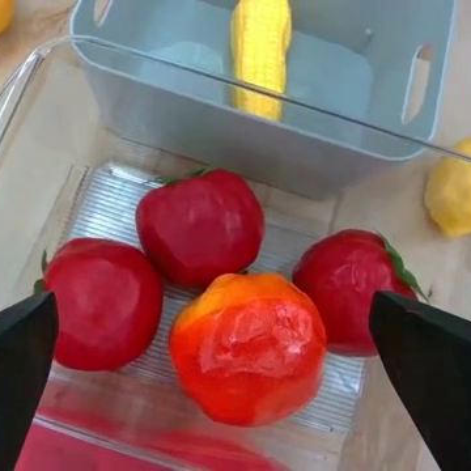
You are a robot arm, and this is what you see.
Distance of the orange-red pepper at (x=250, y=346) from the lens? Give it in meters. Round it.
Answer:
Its depth is about 0.18 m.
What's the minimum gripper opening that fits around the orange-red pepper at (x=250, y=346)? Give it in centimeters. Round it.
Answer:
7 cm wide.
